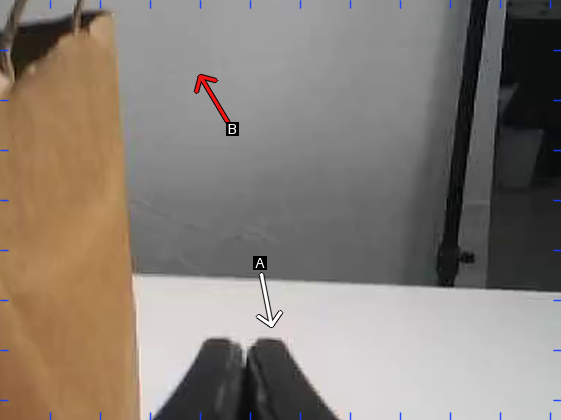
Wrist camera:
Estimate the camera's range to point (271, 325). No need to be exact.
63 cm.
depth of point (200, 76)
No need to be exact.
91 cm.
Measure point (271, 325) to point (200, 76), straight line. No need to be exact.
40 cm.
